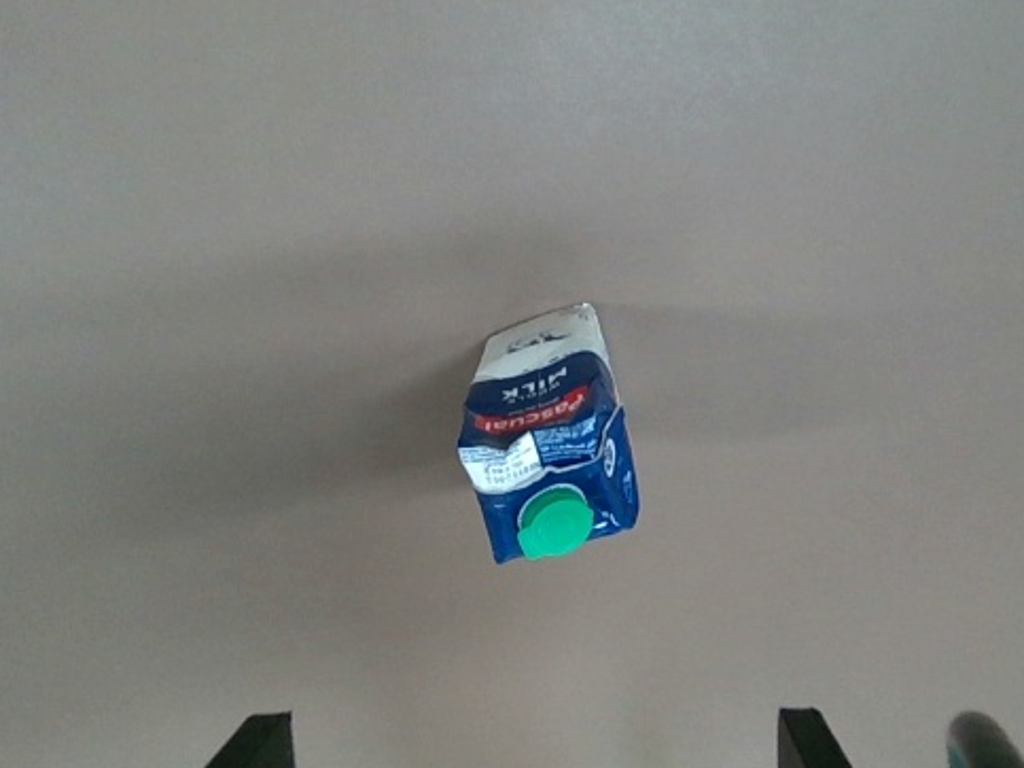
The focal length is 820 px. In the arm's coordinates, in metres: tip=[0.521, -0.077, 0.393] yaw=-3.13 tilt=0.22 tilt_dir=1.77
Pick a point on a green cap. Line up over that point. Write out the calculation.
Green cap: at (554, 522)
Going straight down, the gripper lands at: (541, 366)
Error right in the image ≈ 0.004 m
Error up in the image ≈ -0.049 m
Image right, in the arm's axes = (cos(yaw), sin(yaw)) = (cos(-3.13), sin(-3.13)) = (-1.000, -0.012)
Image up, in the arm's axes = (-sin(yaw), cos(yaw)) = (0.012, -1.000)
Move = error right × image right + error up × image up = 0.004 × (-1.000, -0.012) + (-0.049) × (0.012, -1.000) = (-0.005, 0.049) m
Target = tip + move = (0.521, -0.077) + (-0.005, 0.049) = (0.516, -0.028) m
Length of the move = √((-0.005)² + 0.049²) = 0.049 m
Lined up before moving (within 0.02 m)? 0.049 ≥ 0.02, so no
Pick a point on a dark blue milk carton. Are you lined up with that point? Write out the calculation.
Dark blue milk carton: at (545, 448)
Going straight down, the gripper lands at: (541, 366)
Error right in the image ≈ 0.002 m
Error up in the image ≈ -0.016 m
Image right, in the arm's axes = (cos(yaw), sin(yaw)) = (cos(-3.13), sin(-3.13)) = (-1.000, -0.012)
Image up, in the arm's axes = (-sin(yaw), cos(yaw)) = (0.012, -1.000)
Move = error right × image right + error up × image up = 0.002 × (-1.000, -0.012) + (-0.016) × (0.012, -1.000) = (-0.002, 0.016) m
Target = tip + move = (0.521, -0.077) + (-0.002, 0.016) = (0.519, -0.061) m
Length of the move = √((-0.002)² + 0.016²) = 0.016 m
Lined up (within 0.02 m)? 0.016 < 0.02, so yes
